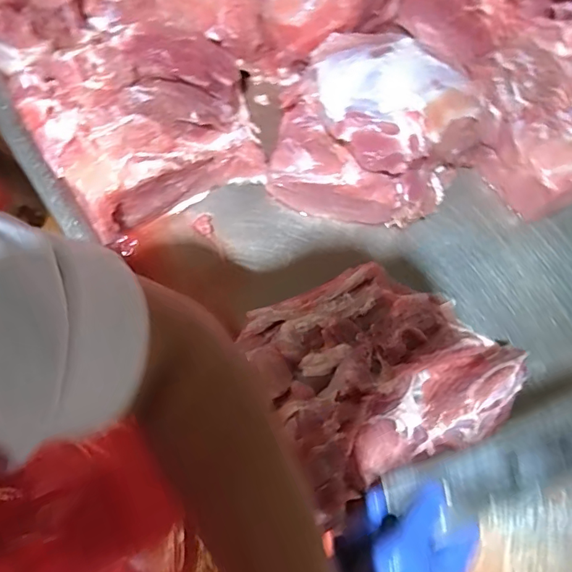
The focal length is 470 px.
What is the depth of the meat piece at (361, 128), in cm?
53.4
